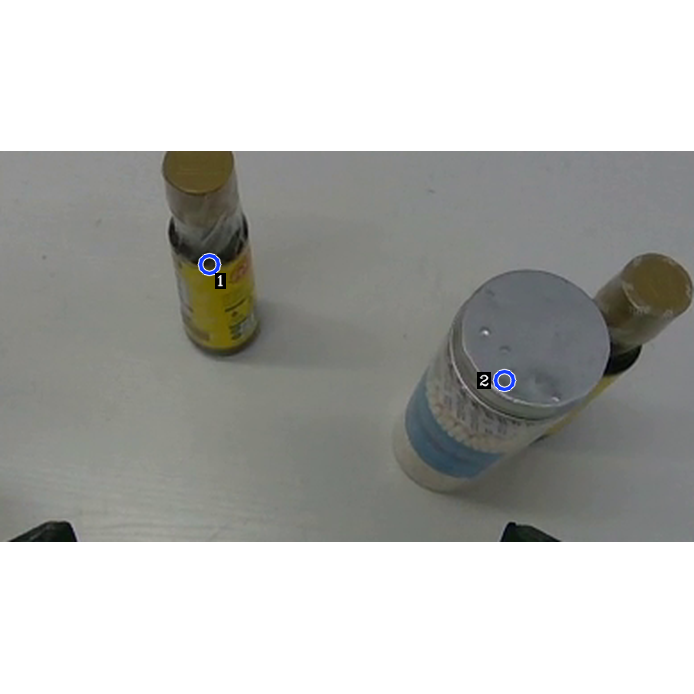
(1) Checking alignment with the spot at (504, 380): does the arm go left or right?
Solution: right
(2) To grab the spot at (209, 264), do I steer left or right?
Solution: left
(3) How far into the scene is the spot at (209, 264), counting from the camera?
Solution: about 31.4 cm
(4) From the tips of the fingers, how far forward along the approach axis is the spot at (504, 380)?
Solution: about 10.3 cm
